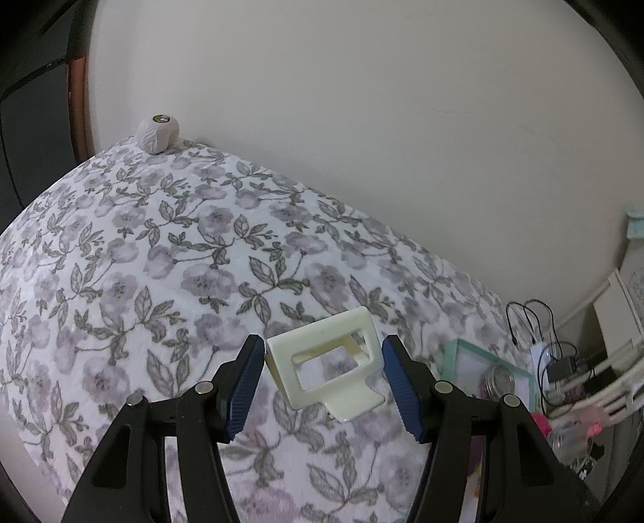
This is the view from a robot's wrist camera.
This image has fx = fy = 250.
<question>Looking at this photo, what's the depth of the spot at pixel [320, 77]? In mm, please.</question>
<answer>363 mm</answer>
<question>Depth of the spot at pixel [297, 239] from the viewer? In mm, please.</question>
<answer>395 mm</answer>
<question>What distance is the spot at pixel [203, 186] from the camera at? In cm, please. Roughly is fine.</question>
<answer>42 cm</answer>
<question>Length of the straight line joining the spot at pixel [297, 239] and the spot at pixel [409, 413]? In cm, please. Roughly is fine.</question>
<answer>35 cm</answer>
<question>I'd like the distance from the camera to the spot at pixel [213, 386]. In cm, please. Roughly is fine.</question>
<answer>7 cm</answer>
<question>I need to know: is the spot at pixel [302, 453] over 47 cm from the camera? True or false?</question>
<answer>False</answer>
